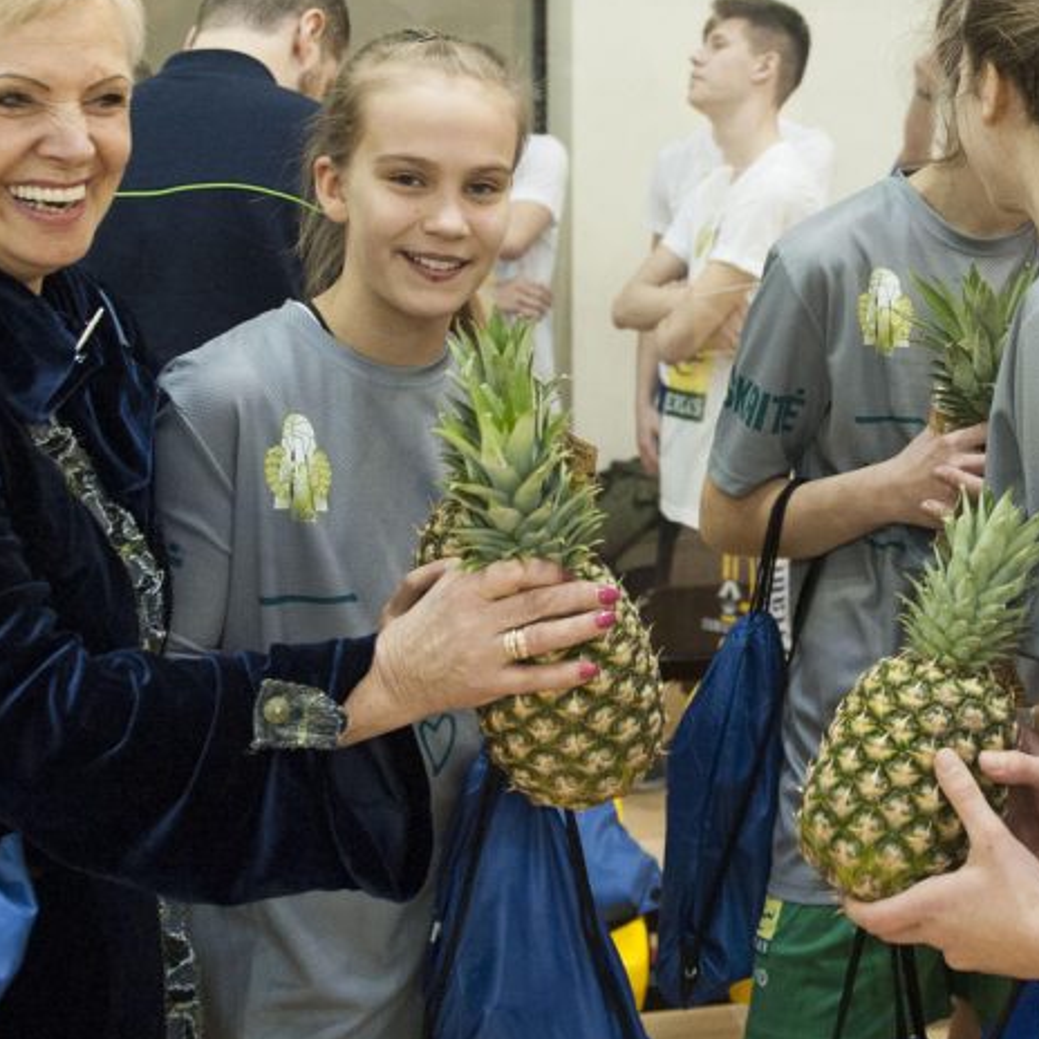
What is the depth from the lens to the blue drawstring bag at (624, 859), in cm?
260.5
